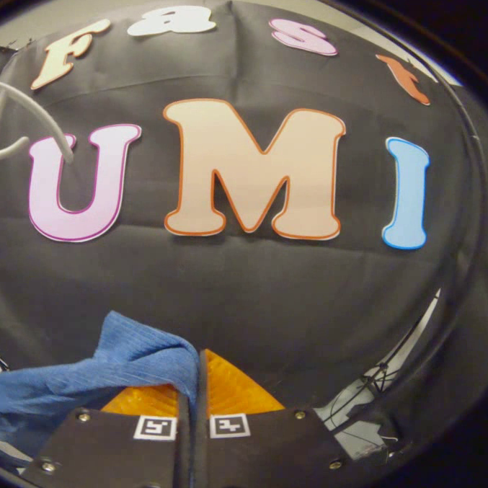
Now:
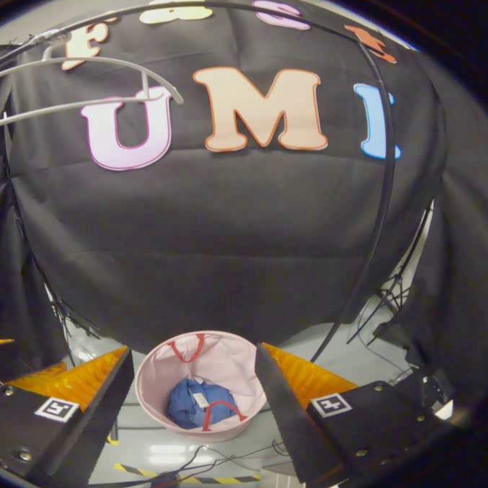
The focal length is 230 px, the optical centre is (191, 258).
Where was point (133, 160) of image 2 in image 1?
[72, 230]
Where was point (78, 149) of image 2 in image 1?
[19, 200]
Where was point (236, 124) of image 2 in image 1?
[214, 194]
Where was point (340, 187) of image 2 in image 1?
[345, 291]
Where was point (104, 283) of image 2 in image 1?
[37, 362]
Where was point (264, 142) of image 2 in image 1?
[250, 226]
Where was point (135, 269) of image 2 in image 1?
[68, 359]
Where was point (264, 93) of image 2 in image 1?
[263, 145]
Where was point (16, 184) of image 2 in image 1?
out of view
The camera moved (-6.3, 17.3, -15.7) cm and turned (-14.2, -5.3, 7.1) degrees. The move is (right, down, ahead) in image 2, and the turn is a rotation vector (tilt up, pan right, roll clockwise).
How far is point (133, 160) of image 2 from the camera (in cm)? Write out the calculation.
Same point in image 1: (72, 230)
Lens distortion: too large to triangulate
Estimated depth ≈ 60.4 cm
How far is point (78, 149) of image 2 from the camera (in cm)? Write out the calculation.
Same point in image 1: (19, 200)
Lens distortion: too large to triangulate
Estimated depth ≈ 59.7 cm
